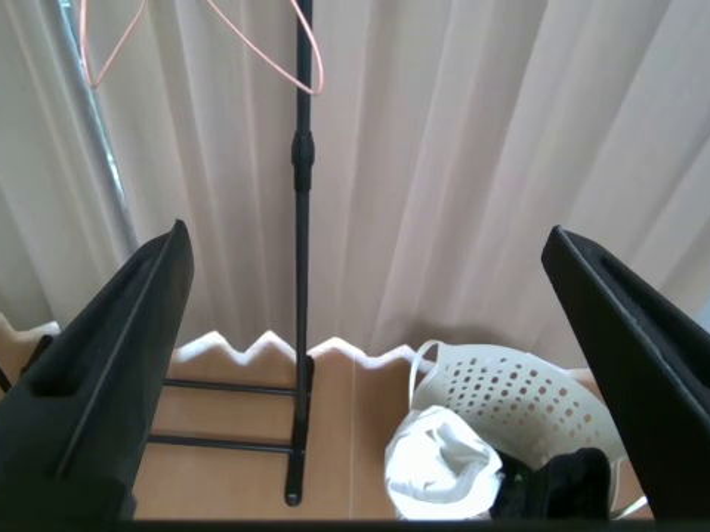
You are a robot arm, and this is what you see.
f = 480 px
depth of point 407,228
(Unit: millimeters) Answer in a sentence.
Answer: The range from the camera to point 407,228 is 1077 mm.
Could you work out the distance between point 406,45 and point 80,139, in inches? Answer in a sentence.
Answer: Measured in 3D, the distance from point 406,45 to point 80,139 is 24.9 in.
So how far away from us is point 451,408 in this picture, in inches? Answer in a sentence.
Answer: The camera sees point 451,408 at a depth of 48.2 in.
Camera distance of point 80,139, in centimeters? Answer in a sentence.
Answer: In camera coordinates, point 80,139 has a depth of 90.0 cm.
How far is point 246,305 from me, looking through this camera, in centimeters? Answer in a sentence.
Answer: Point 246,305 is at a depth of 127.9 cm.
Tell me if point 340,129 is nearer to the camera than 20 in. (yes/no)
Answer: No.
